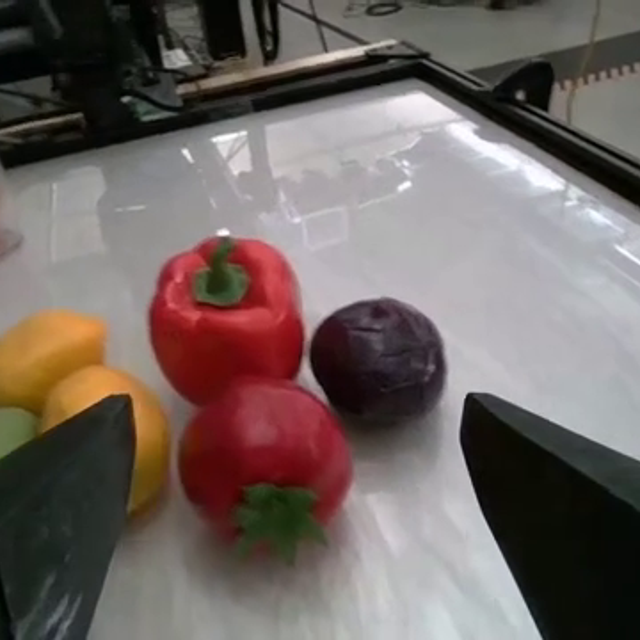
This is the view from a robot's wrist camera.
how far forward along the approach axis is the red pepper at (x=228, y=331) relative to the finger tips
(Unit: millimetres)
about 143 millimetres
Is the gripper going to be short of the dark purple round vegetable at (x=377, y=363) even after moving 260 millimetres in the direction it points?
no
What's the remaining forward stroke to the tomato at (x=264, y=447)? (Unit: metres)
about 0.082 metres
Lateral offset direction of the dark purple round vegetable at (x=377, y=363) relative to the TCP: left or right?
right
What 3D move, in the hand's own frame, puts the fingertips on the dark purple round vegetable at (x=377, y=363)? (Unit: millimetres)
46 millimetres right; 49 millimetres down; 136 millimetres forward
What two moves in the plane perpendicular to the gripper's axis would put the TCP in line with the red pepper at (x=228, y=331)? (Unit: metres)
0.019 metres left; 0.037 metres down
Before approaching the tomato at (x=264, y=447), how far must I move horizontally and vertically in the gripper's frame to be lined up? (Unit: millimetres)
5 millimetres left; 57 millimetres down
